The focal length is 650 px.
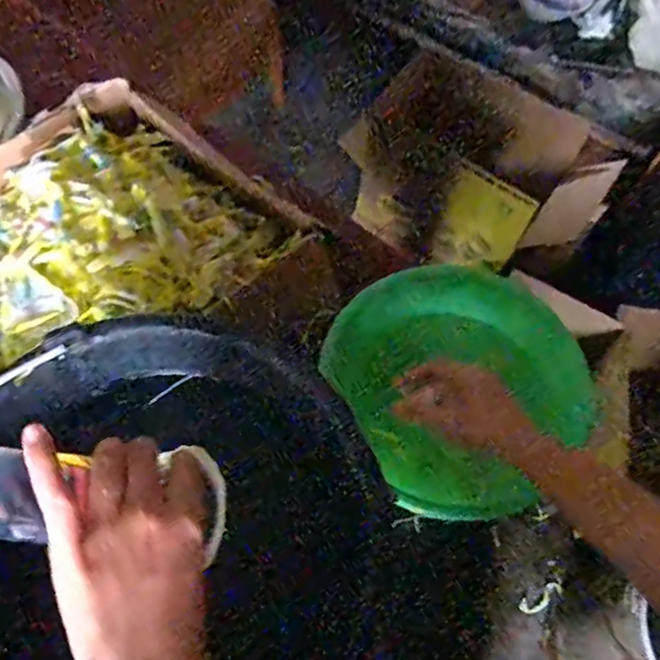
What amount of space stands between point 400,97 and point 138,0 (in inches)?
24.76

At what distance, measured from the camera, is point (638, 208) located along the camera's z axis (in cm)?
127.2

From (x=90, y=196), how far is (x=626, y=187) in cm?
104.3

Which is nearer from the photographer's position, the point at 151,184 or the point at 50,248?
the point at 50,248

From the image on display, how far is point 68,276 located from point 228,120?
1.189 meters

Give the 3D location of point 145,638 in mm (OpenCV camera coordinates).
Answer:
(-75, 126, 248)

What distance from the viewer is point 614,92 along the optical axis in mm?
1412

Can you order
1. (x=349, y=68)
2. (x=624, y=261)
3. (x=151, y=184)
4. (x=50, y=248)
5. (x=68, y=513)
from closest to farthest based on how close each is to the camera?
(x=68, y=513) < (x=50, y=248) < (x=151, y=184) < (x=624, y=261) < (x=349, y=68)

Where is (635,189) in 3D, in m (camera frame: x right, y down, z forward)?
(0.555, -0.245, 1.266)

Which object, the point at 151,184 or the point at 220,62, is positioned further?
the point at 220,62

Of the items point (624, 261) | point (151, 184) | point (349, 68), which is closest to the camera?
point (151, 184)

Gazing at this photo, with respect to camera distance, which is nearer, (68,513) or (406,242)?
(68,513)

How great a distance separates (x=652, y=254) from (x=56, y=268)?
1129mm

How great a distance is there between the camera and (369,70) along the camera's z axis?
1.528 m

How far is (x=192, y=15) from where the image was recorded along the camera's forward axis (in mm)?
1579

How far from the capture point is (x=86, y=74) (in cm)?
155.2

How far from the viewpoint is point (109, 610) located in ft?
0.831

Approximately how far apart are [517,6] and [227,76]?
650 millimetres

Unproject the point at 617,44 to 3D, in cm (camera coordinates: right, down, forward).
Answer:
(55.3, -53.9, 137.8)

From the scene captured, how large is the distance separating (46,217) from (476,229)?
943 mm

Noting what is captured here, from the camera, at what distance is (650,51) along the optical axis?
1.360m

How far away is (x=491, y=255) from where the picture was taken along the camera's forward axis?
4.384 ft

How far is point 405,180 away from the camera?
148.1 centimetres
